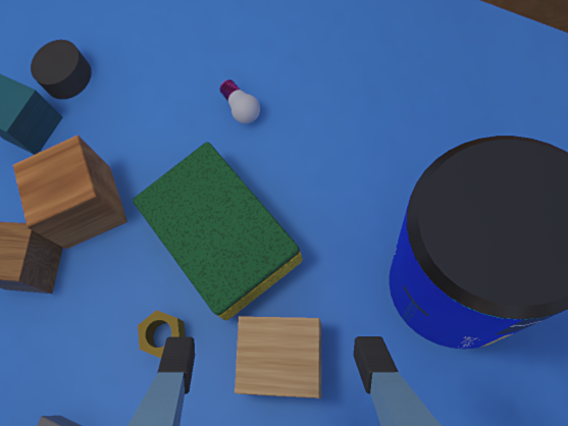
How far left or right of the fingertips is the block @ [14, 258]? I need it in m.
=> Estimate: 0.153 m left.
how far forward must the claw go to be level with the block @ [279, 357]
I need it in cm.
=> That'd be 7.9 cm.
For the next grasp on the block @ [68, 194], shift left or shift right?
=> Hmm, left.
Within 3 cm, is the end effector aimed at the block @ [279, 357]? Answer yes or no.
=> No
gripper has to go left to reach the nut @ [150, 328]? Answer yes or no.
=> Yes
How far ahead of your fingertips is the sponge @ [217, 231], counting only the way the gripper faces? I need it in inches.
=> 5.1 in forward.
